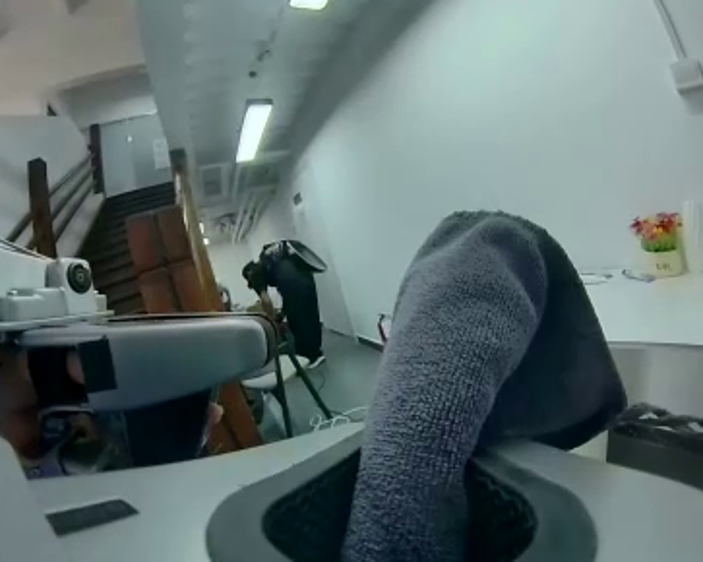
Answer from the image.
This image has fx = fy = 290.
Question: Is it the case that point (506, 188) lies farther from the camera than the dark grey cloth located at (467, 349)?
a. No b. Yes
Answer: b

Question: From where this photo was taken, how far away is point (347, 198)?
a. 1.36 meters b. 2.55 meters c. 0.73 meters
Answer: b

Question: what's the gap in depth from point (258, 361) to point (330, 105)
a. 1.19 meters b. 0.63 meters c. 2.23 meters
Answer: c

Question: delta depth point (428, 163) vs point (640, 146)?
a. 0.93 meters b. 1.38 meters c. 2.04 meters
Answer: a

Question: how far apart the dark grey cloth located at (467, 349) and point (347, 198)
a. 1.52 meters b. 0.90 meters c. 2.58 meters d. 0.53 meters
Answer: c

Question: distance from camera to point (363, 31)?
a. 2.47 meters b. 1.12 meters c. 1.66 meters
Answer: c

Question: Distance, point (428, 163) to point (363, 31)?
a. 1.12 meters b. 2.31 meters
Answer: a

